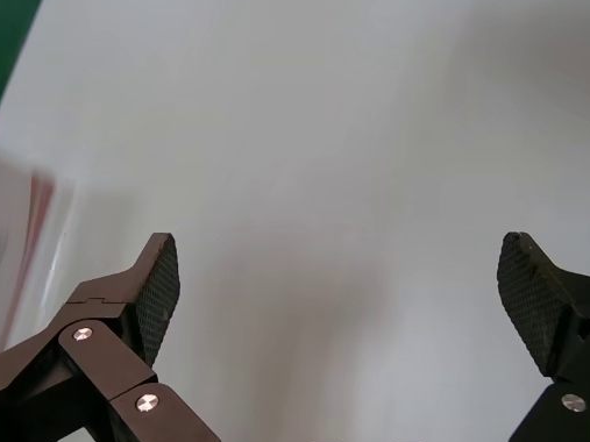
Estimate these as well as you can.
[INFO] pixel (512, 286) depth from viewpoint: 15 cm.
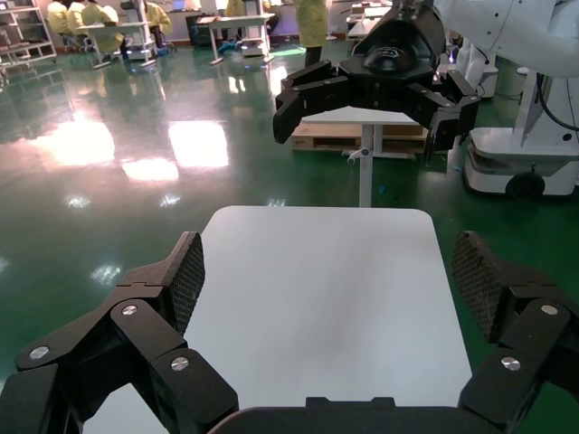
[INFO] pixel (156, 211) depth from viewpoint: 252 cm.
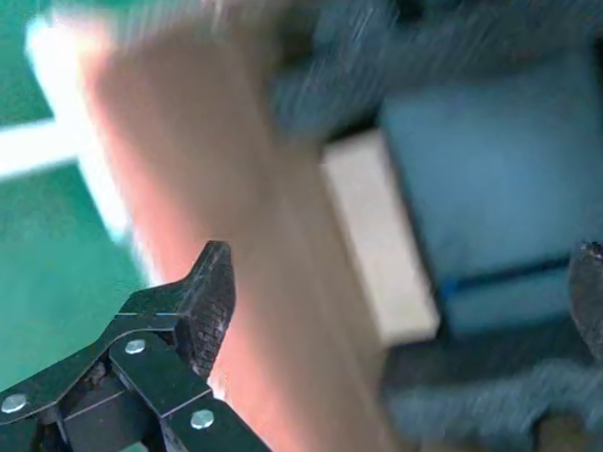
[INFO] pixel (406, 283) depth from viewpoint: 48 cm.
